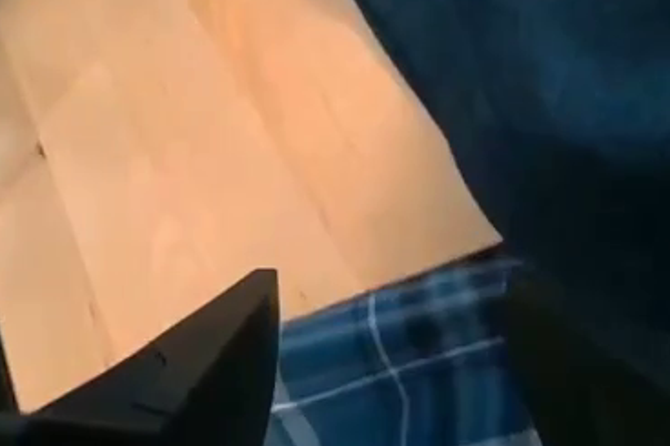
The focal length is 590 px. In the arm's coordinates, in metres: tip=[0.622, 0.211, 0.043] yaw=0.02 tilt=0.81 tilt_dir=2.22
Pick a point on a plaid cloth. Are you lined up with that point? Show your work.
Plaid cloth: pixel (399, 439)
Going straight down, the gripper lands at: (466, 306)
Offset right in the picture ≈ -0.019 m
Offset up in the picture ≈ -0.031 m
Picture right, in the arm's axes = (cos(yaw), sin(yaw)) = (cos(0.02), sin(0.02)) = (1.000, 0.020)
Picture up, in the arm's axes = (-sin(yaw), cos(yaw)) = (-0.020, 1.000)
Move = offset right * picture right + offset up * picture up = -0.019 * (1.000, 0.020) + (-0.031) * (-0.020, 1.000) = (-0.018, -0.031) m
New position = tip + move = (0.622, 0.211) + (-0.018, -0.031) = (0.604, 0.180) m
Length of the move = sqrt((-0.018)^2 + (-0.031)^2) = 0.036 m
Lined up (within 0.02 m)? 0.036 >= 0.02, so no
